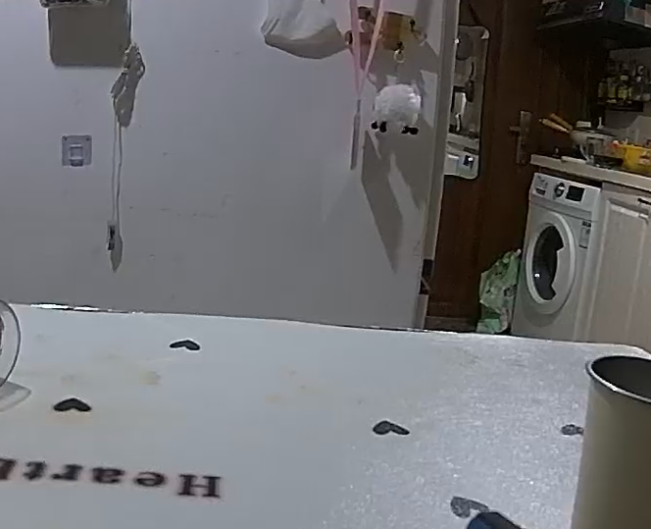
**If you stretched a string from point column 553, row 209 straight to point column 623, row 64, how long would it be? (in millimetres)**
about 914 millimetres

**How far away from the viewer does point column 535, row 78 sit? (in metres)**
about 3.410 metres

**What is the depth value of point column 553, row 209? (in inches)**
about 117.9 inches

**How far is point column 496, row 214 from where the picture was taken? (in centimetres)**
about 348.5 centimetres

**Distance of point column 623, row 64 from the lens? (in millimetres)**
about 3239 millimetres

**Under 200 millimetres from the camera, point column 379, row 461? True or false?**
false

